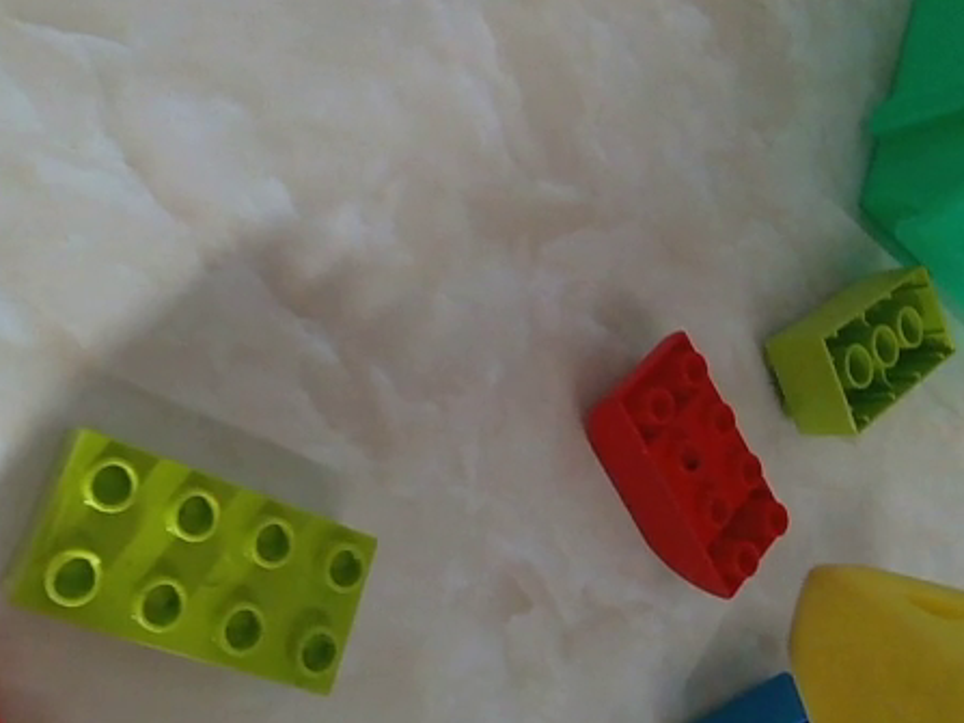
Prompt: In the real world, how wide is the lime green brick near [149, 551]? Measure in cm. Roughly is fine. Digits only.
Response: 3

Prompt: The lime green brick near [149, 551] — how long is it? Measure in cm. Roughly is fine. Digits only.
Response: 6

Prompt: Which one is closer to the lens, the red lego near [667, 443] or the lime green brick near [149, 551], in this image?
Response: lime green brick

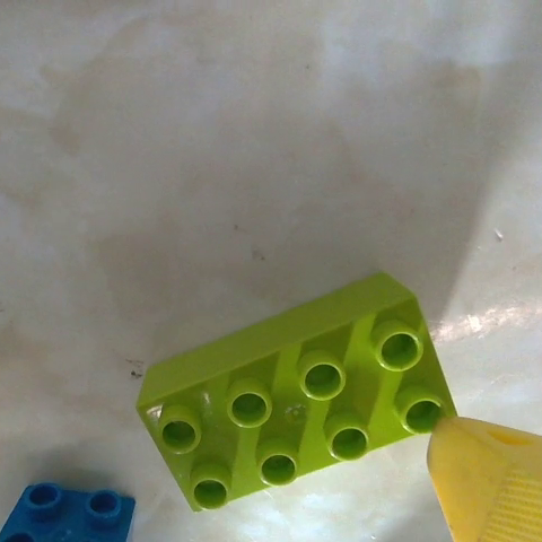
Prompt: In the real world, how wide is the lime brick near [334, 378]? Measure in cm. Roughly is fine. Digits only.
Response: 3

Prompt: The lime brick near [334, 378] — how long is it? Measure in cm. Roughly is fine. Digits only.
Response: 6

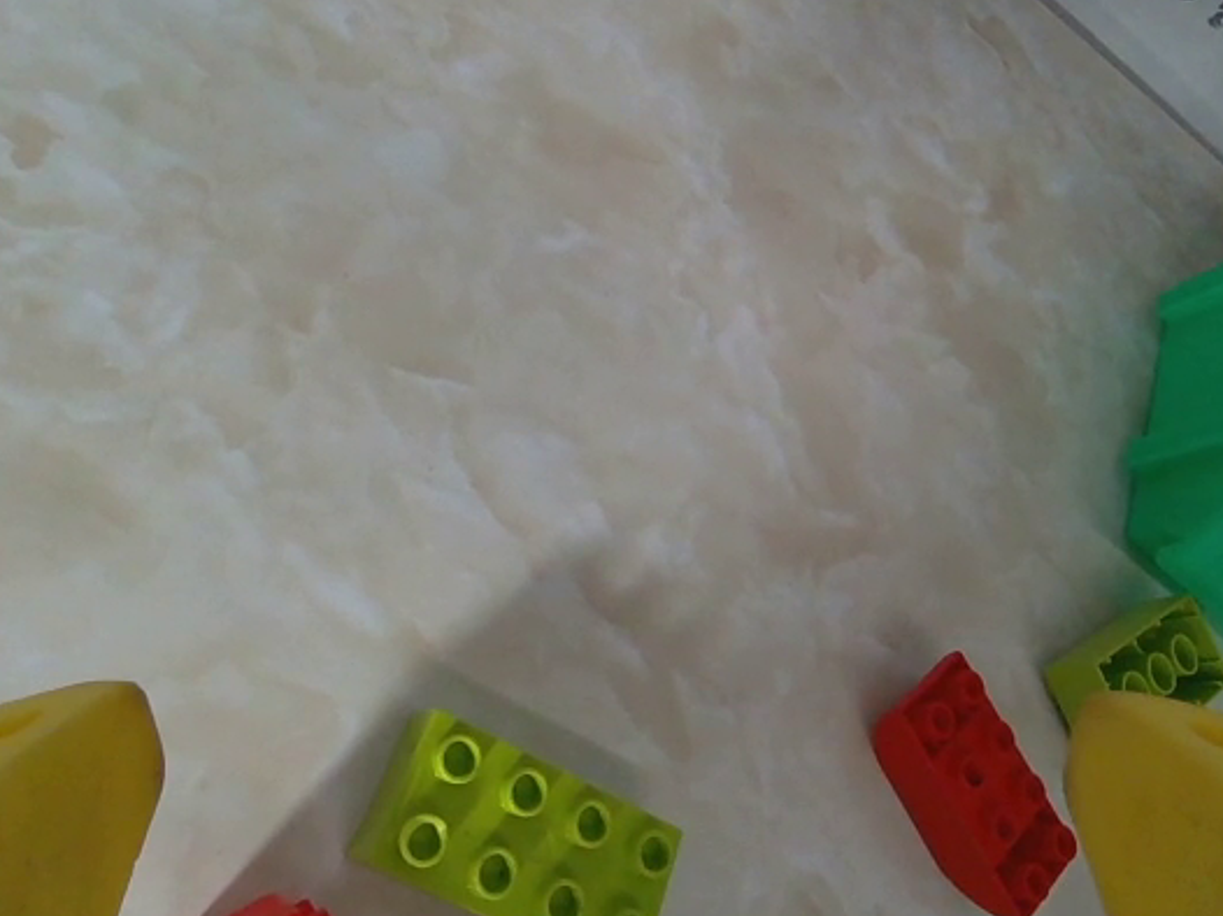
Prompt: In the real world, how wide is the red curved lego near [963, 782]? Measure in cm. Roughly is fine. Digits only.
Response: 4

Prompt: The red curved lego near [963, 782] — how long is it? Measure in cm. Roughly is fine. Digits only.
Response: 6

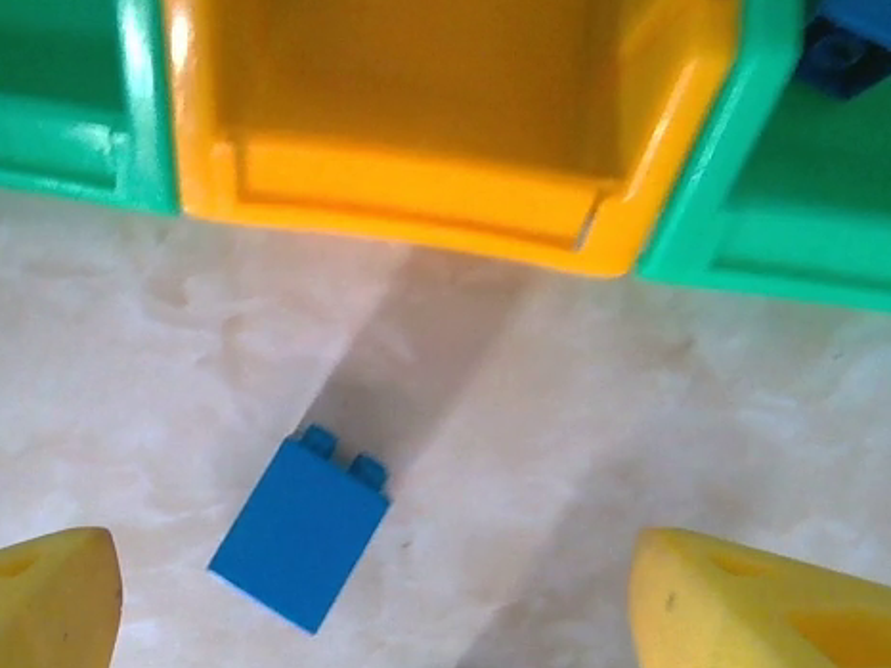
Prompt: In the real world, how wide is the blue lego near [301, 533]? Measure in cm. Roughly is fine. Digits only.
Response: 3

